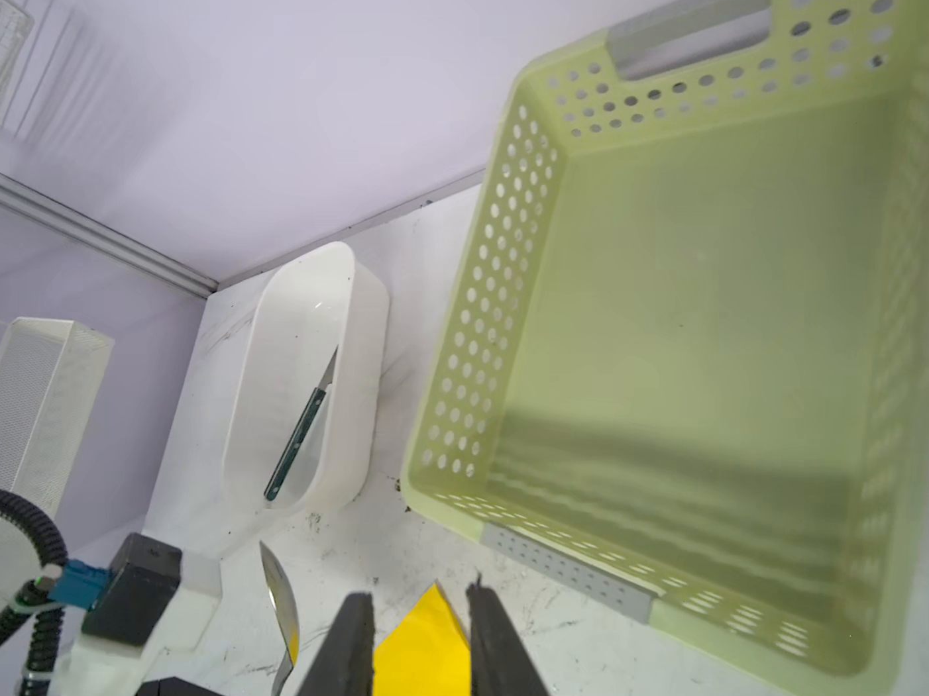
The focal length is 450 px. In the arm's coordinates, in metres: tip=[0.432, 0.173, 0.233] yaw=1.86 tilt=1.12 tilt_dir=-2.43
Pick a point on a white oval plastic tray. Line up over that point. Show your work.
White oval plastic tray: pixel (364, 357)
Spot straight below the gripper: (615, 612)
Offset right in the image ≈ -0.194 m
Offset up in the image ≈ 0.196 m
Image right, in the arm's axes = (cos(yaw), sin(yaw)) = (cos(1.86), sin(1.86)) = (-0.285, 0.958)
Image up, in the arm's axes = (-sin(yaw), cos(yaw)) = (-0.958, -0.285)
Move = offset right * image right + offset up * image up = -0.194 * (-0.285, 0.958) + 0.196 * (-0.958, -0.285) = (-0.132, -0.242) m
Goal = tip + move = (0.432, 0.173) + (-0.132, -0.242) = (0.300, -0.069) m
Distance to move = sqrt((-0.132)^2 + (-0.242)^2) = 0.276 m
Already lined up (within 0.02 m)? 0.276 >= 0.02, so no
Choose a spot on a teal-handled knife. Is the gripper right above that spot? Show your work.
Teal-handled knife: pixel (298, 434)
Spot straight below the gripper: (615, 612)
Offset right in the image ≈ -0.297 m
Offset up in the image ≈ 0.154 m
Image right, in the arm's axes = (cos(yaw), sin(yaw)) = (cos(1.86), sin(1.86)) = (-0.285, 0.958)
Image up, in the arm's axes = (-sin(yaw), cos(yaw)) = (-0.958, -0.285)
Move = offset right * image right + offset up * image up = -0.297 * (-0.285, 0.958) + 0.154 * (-0.958, -0.285) = (-0.063, -0.328) m
Goal = tip + move = (0.432, 0.173) + (-0.063, -0.328) = (0.369, -0.155) m
Distance to move = sqrt((-0.063)^2 + (-0.328)^2) = 0.334 m
Lined up (within 0.02 m)? 0.334 >= 0.02, so no
